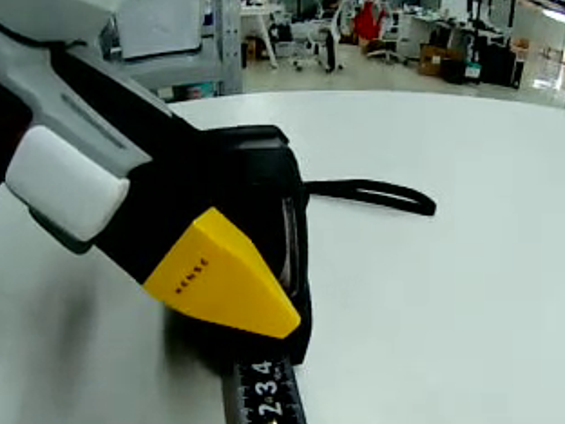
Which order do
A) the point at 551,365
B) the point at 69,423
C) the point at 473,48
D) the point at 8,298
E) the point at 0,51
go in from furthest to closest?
the point at 473,48
the point at 8,298
the point at 551,365
the point at 69,423
the point at 0,51

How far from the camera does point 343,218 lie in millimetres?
252

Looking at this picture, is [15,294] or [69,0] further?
[15,294]

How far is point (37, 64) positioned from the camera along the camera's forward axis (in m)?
0.098

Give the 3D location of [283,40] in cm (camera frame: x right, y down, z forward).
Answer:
(0.6, -200.8, 417.3)

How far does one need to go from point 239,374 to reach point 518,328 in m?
0.145

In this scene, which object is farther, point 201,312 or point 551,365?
point 551,365

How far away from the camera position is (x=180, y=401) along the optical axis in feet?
0.454

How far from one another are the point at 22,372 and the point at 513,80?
5.279m

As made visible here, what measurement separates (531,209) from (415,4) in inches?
239.96

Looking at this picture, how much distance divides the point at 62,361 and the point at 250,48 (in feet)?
14.776

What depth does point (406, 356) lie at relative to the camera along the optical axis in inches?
6.22

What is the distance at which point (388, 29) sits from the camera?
4.626 metres

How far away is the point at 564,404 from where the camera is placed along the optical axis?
125 millimetres

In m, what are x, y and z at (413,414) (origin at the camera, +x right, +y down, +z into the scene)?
(0.053, 0.080, 0.132)

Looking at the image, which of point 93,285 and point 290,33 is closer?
point 93,285

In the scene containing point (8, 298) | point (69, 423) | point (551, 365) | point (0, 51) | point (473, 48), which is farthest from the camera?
point (473, 48)

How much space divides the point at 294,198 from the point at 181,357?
8.8 cm

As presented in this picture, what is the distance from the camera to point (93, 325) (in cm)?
17.1

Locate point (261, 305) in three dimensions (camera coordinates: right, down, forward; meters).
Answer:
(-0.007, 0.029, 0.119)

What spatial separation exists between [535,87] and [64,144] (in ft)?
18.393

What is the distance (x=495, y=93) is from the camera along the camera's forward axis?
367.9 centimetres

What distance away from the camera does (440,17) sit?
429.3cm
